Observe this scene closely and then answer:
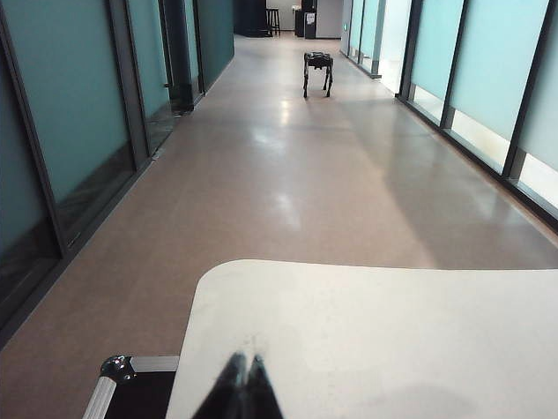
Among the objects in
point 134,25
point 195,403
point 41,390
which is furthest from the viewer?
point 134,25

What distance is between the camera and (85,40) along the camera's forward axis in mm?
1850

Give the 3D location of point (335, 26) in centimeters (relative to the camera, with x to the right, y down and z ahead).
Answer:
(105.0, -339.4, 746.9)

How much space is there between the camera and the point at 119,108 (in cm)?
224.7

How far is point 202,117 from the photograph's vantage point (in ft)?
12.28

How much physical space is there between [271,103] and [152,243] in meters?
2.81

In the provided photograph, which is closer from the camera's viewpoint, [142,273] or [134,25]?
[142,273]

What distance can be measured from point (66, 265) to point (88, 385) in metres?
0.66

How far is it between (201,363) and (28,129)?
1429 mm

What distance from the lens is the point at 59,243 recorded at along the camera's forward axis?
1620 mm

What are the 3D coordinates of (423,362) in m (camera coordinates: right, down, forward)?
(0.110, 0.116, 0.303)

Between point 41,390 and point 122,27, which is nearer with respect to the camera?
point 41,390

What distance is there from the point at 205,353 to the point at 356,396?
0.12 metres

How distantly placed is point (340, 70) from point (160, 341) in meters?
5.47

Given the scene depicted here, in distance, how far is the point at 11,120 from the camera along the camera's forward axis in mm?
1344

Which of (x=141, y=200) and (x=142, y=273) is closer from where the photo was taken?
(x=142, y=273)

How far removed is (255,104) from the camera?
423.6 cm

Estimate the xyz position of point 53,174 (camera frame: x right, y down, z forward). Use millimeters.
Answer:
(-909, -142, 1638)

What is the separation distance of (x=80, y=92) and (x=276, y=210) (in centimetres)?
106.9

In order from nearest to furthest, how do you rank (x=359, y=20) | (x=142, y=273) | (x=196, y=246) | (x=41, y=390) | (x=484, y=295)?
(x=484, y=295)
(x=41, y=390)
(x=142, y=273)
(x=196, y=246)
(x=359, y=20)

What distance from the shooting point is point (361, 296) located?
1.207 feet

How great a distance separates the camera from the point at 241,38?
782.2cm

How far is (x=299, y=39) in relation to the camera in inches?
309.82
